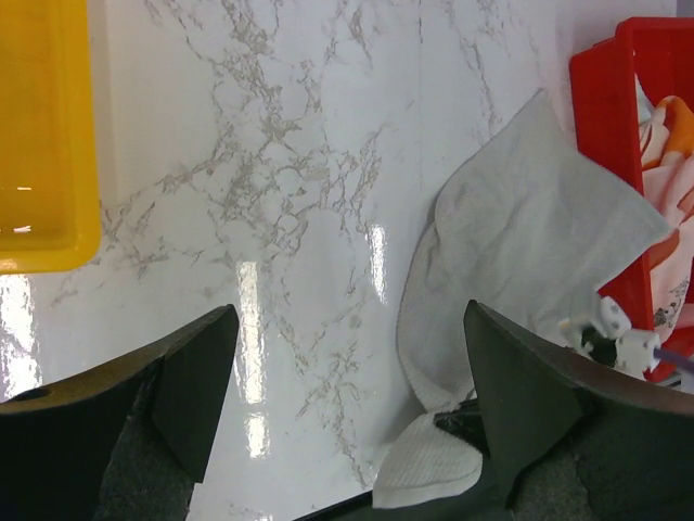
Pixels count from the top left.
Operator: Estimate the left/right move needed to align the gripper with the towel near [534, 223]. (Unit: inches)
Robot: right 8 inches
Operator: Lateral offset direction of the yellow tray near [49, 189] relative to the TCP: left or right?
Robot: left
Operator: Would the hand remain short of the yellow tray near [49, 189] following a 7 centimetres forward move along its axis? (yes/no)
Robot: yes
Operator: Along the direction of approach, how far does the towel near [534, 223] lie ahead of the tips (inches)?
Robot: 11 inches
